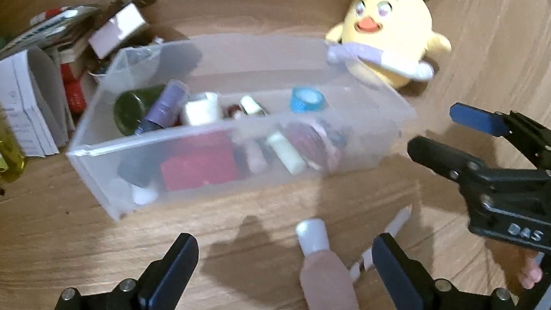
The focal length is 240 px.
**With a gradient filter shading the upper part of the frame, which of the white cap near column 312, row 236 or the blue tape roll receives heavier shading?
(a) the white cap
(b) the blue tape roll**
(b)

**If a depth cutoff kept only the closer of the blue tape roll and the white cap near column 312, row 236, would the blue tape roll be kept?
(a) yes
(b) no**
(b)

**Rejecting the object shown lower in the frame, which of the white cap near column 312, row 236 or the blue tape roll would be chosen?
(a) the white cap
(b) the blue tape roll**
(b)

